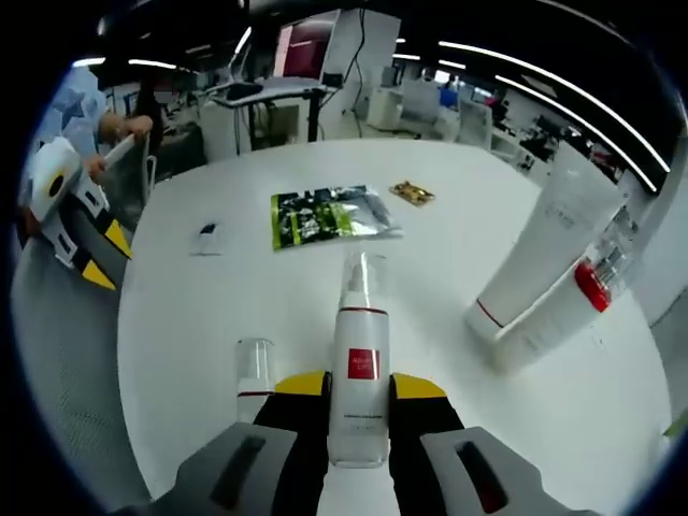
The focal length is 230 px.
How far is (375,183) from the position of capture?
0.366 m

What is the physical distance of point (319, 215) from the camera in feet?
0.919

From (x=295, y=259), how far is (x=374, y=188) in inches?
7.60

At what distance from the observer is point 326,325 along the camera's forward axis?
190mm

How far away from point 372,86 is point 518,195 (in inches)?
141.53

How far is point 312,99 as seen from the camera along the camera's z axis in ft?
1.939

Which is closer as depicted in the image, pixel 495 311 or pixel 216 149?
pixel 495 311

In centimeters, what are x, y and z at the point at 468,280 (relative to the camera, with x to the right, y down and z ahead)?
(13.1, 1.3, 25.0)

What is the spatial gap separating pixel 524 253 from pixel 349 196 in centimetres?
24.7

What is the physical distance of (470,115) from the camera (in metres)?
1.322

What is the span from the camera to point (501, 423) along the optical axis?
14.1 centimetres

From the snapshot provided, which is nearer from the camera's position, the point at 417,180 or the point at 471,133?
the point at 417,180

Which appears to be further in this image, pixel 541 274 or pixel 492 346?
pixel 492 346

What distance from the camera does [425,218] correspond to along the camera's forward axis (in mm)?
317

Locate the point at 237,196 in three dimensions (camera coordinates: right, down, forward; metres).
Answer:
(-0.184, -0.111, 0.296)

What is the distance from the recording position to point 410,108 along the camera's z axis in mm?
1953

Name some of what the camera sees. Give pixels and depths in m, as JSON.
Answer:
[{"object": "white pump bottle", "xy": [357, 366], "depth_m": 0.100}, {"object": "bench", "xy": [452, 258], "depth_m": 0.270}, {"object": "green foil packet", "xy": [328, 215], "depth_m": 0.281}]

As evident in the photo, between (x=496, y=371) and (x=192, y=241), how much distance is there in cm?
37.0
